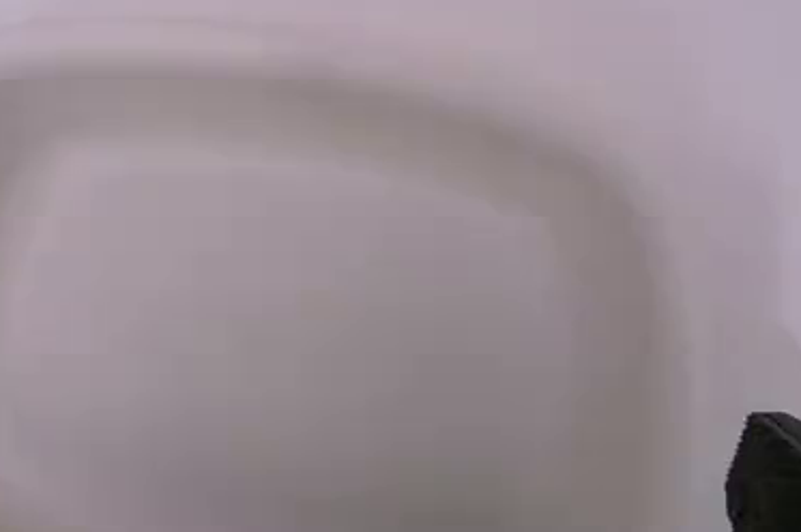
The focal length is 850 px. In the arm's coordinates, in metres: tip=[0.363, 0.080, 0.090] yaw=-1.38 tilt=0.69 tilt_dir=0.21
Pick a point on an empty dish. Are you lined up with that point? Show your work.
Empty dish: at (286, 320)
Spot straight below the gripper: (348, 406)
Gap right in the image: about -0.016 m
Gap up in the image: about 0.021 m
Image right, in the arm's axes = (cos(yaw), sin(yaw)) = (cos(-1.38), sin(-1.38)) = (0.190, -0.982)
Image up, in the arm's axes = (-sin(yaw), cos(yaw)) = (0.982, 0.190)
Move = gap right * image right + gap up * image up = -0.016 * (0.190, -0.982) + 0.021 * (0.982, 0.190) = (0.018, 0.020) m
Goal = tip + move = (0.363, 0.080) + (0.018, 0.020) = (0.381, 0.100) m
Distance to move = sqrt(0.018^2 + 0.020^2) = 0.027 m
Lined up (within 0.02 m)? 0.027 >= 0.02, so no
